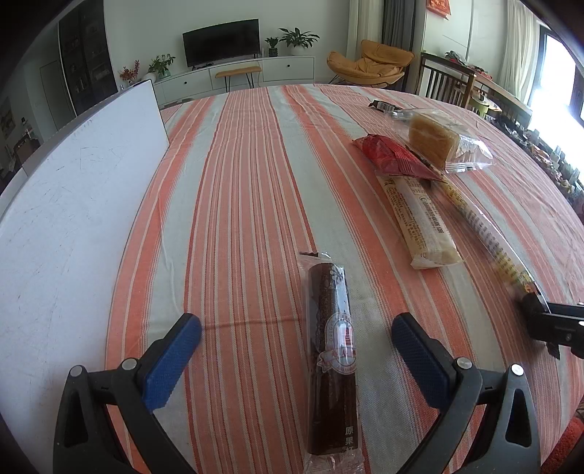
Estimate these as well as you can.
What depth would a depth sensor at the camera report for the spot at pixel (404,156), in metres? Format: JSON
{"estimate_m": 0.151}
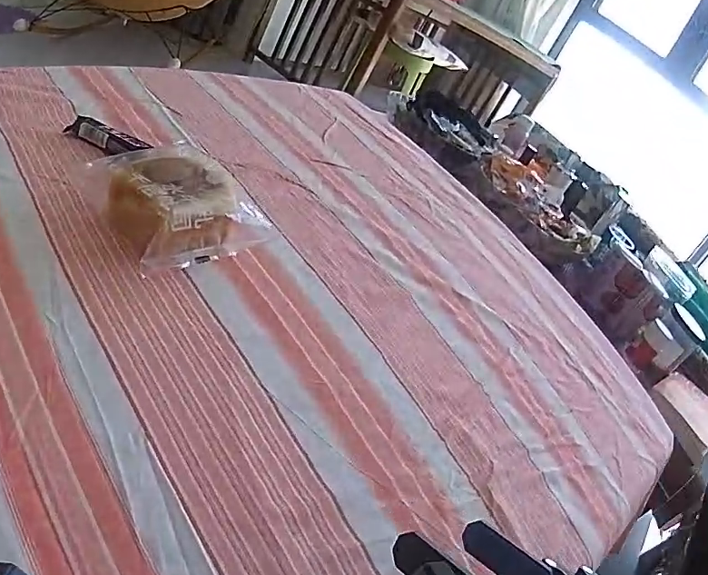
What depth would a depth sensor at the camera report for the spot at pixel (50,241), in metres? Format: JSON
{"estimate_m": 0.340}
